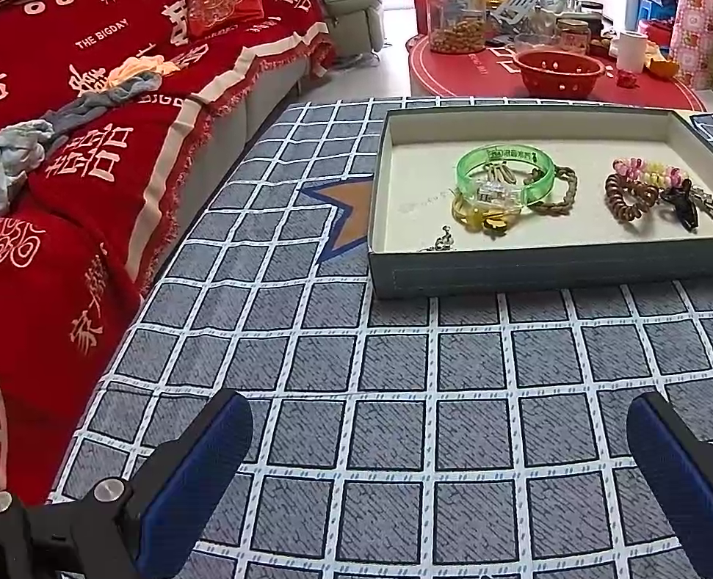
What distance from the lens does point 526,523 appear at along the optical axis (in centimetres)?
16.0

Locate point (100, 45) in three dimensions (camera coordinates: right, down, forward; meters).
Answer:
(-1.021, -0.882, 1.343)

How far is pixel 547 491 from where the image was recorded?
169 mm

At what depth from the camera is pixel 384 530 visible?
17.1 centimetres

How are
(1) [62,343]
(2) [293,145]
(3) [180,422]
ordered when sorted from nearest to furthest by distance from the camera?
(3) [180,422], (2) [293,145], (1) [62,343]

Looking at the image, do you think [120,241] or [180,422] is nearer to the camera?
[180,422]

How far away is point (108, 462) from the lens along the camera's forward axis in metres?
0.212

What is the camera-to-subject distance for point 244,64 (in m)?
1.372

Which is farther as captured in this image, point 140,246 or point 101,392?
point 140,246

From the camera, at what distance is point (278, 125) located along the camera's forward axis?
49.5 centimetres

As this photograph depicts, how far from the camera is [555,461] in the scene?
6.98 inches

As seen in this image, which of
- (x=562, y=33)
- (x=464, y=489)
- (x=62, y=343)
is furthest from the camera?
(x=562, y=33)

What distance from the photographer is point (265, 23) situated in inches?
66.29

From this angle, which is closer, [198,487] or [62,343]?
[198,487]

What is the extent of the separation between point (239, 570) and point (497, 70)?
1048 mm

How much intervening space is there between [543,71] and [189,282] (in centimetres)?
69.5

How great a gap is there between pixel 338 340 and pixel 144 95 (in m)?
1.131

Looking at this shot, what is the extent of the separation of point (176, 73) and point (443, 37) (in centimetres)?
81.0

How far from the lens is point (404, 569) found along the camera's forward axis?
158mm

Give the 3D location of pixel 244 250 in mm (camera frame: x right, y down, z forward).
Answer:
(-84, -28, 331)

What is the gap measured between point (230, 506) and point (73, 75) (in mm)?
1603

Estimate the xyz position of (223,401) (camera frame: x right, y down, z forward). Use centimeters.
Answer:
(-3.0, 2.5, 9.7)

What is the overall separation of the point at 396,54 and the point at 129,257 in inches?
92.98
